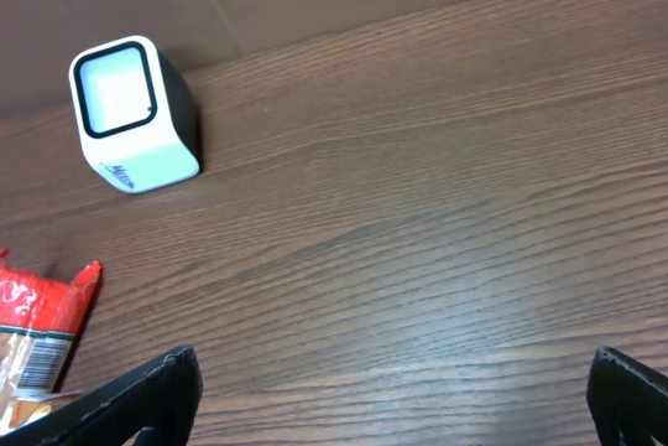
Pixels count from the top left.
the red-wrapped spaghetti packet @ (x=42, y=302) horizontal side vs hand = left
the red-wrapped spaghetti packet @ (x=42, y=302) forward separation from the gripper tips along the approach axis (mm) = 202
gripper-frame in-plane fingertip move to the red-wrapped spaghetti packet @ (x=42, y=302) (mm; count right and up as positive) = -295, -130
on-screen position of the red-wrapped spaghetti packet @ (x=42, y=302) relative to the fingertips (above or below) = above
